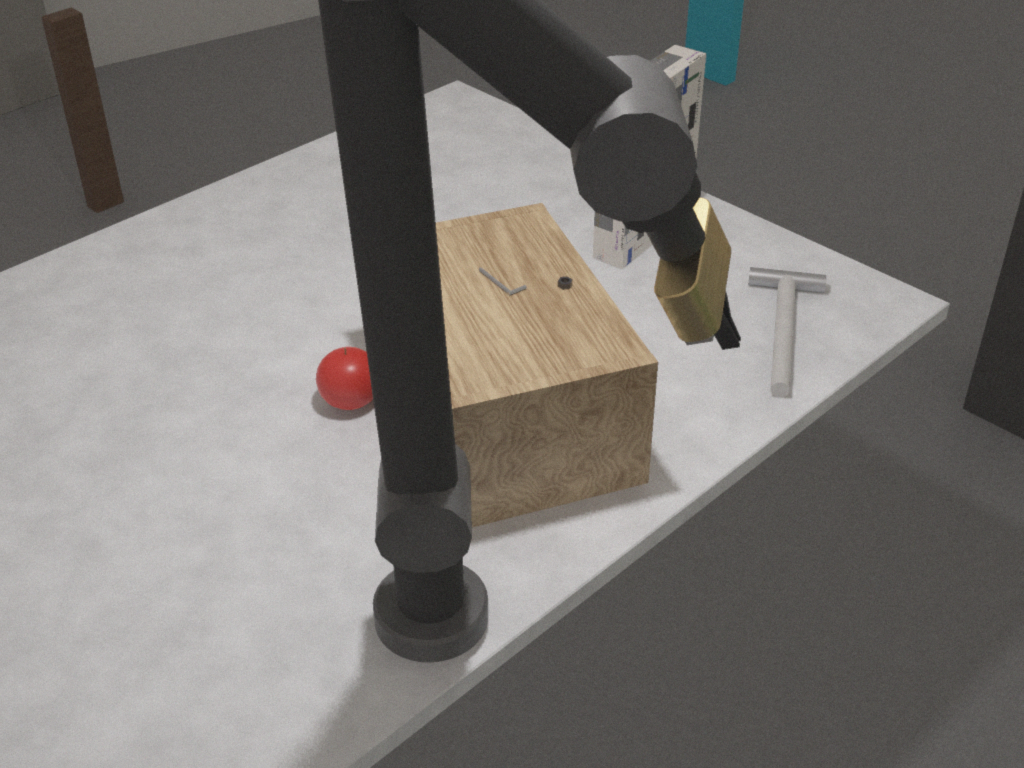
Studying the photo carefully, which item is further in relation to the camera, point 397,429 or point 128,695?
point 128,695

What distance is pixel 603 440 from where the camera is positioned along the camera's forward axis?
148.1 cm

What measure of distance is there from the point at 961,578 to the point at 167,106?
2.870m

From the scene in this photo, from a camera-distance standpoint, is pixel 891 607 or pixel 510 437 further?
pixel 891 607

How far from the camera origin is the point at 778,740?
2.205m

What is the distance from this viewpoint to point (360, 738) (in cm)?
126.4

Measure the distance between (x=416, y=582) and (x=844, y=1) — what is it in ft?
13.348

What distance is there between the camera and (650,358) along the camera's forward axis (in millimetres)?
1441

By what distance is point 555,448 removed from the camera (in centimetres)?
146.2

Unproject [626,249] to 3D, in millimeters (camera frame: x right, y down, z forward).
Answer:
(171, -201, 1905)

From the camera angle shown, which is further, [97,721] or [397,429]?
[97,721]

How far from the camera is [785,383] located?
5.457 ft

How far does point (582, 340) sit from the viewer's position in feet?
4.821

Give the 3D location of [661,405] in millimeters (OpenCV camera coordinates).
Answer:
(195, 28, 1667)

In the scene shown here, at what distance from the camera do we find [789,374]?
168.5 cm

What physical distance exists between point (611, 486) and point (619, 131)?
66.2cm

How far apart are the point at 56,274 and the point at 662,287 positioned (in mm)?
1181

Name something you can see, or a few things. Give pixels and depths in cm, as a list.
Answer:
- hex key (501, 285): 155.0 cm
